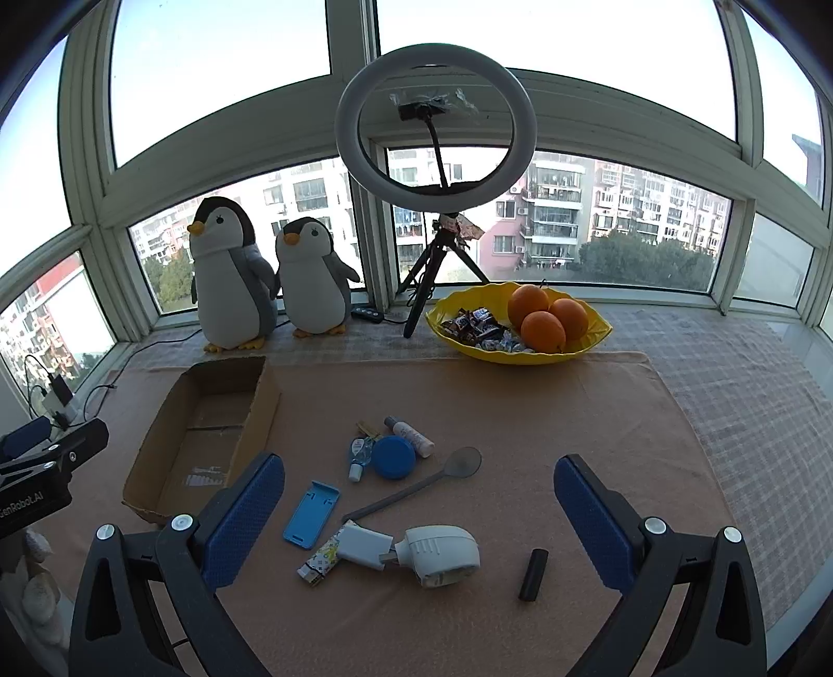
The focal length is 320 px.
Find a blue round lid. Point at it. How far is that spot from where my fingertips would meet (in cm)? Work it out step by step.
Where the fingertips would meet: pixel (420, 449), depth ≈ 12.9 cm
Blue round lid: pixel (394, 456), depth ≈ 34.1 cm
Ahead = object depth − fingertip depth = 34.1 − 12.9 = 21.2 cm
Right of the fingertips ≈ -2.6 cm
Down from the fingertips ≈ 6.9 cm
Distance = √(ahead² + right² + down²) = √(21.2² + (-2.6)² + 6.9²) = 22.4 cm
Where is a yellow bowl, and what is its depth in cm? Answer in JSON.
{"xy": [493, 297], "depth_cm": 57.6}
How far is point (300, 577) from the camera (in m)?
0.248
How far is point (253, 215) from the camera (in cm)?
54.3
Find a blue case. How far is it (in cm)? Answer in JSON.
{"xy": [311, 515], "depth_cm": 30.2}
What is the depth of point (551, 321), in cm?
44.8
